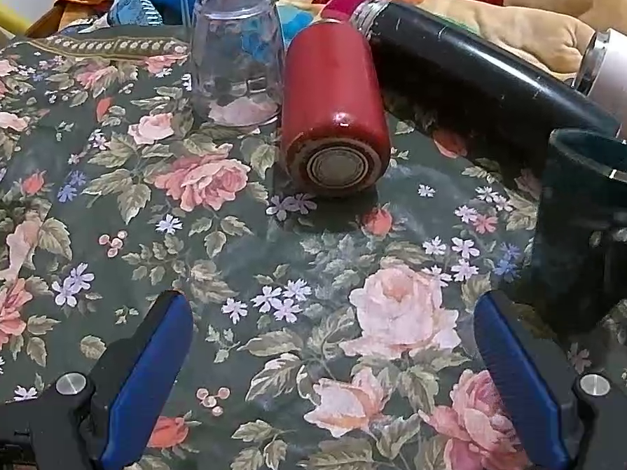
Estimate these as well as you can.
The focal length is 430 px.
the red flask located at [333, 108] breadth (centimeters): 5.7
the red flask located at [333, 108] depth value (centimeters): 22.3
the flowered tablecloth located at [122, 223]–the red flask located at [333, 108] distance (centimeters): 14.2
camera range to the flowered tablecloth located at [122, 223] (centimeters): 23.6
